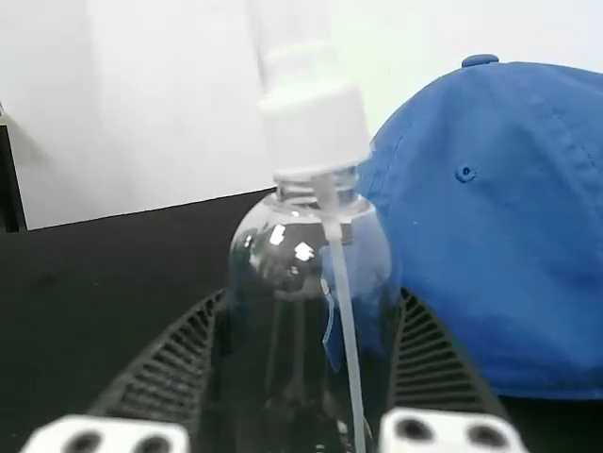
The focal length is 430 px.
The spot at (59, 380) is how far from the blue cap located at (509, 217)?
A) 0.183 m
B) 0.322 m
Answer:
A)
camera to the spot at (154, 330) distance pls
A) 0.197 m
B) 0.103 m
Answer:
A)
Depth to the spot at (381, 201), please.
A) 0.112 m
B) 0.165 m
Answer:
B)
